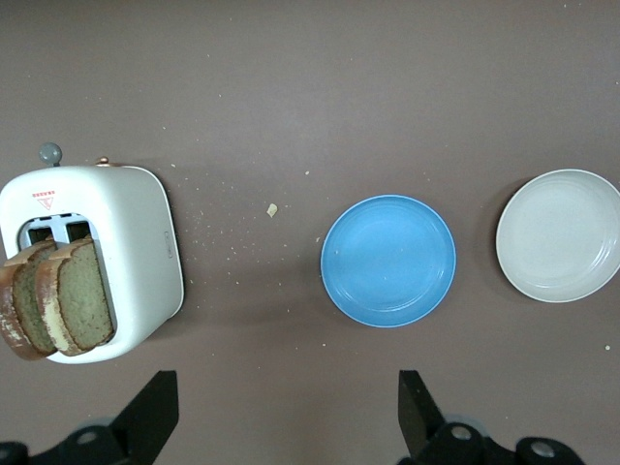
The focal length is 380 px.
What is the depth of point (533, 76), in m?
0.535
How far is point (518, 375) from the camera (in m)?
0.601
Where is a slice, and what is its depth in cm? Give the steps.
Pixel: (74, 309)
Opposite edges: (60, 249), (84, 352)
Size in the image = sqrt((84 - 60)**2 + (352 - 249)**2) = 106 px
Real size ~ 10.5 cm
Distance = focal length * real size / size in the image = 380 * 10.5 / 106 = 37.6 cm
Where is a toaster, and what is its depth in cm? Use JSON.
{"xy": [112, 202], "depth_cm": 40.6}
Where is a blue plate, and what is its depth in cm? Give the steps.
Pixel: (388, 259)
Opposite edges: (321, 261), (455, 261)
Size in the image = 455 - 321 = 134 px
Real size ~ 19.8 cm
Distance = focal length * real size / size in the image = 380 * 19.8 / 134 = 56.1 cm
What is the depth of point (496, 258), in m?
0.573
